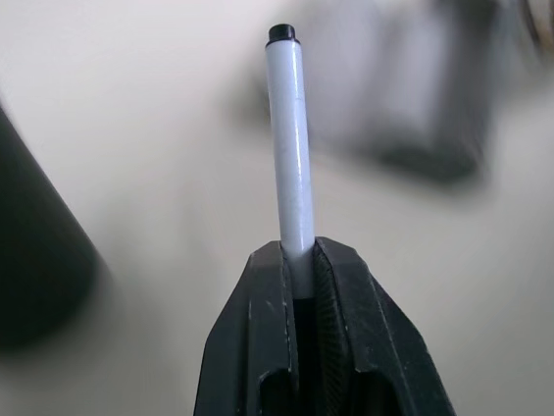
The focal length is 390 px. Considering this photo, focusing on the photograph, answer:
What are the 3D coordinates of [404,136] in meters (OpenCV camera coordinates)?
(0.068, -0.038, 0.210)

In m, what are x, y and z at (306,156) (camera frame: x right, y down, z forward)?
(0.007, -0.012, 0.091)

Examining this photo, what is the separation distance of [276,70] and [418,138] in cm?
13.9

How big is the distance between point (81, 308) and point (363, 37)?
214 mm

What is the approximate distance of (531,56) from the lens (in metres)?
0.25

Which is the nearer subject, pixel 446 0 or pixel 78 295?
pixel 78 295

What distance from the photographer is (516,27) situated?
25.8 centimetres

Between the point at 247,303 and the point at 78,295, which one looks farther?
the point at 78,295

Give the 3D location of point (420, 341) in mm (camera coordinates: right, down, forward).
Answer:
(23, 22, 63)

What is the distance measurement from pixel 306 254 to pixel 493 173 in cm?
15.5

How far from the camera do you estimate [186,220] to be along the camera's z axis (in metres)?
0.18

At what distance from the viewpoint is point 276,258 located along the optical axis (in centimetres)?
8.2

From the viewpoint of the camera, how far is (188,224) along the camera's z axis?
0.18 metres

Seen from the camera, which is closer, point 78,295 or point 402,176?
point 78,295

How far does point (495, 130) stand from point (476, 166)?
0.03m

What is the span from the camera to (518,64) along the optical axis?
245 millimetres

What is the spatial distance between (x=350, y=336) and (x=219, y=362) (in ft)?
0.07

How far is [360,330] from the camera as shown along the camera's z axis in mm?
62

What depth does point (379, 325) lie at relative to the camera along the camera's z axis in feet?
0.21

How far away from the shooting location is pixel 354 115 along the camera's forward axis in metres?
0.22

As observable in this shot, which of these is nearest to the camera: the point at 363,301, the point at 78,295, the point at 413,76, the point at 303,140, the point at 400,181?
the point at 363,301

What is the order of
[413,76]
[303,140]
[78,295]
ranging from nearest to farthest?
[303,140], [78,295], [413,76]

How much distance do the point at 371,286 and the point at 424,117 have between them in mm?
171
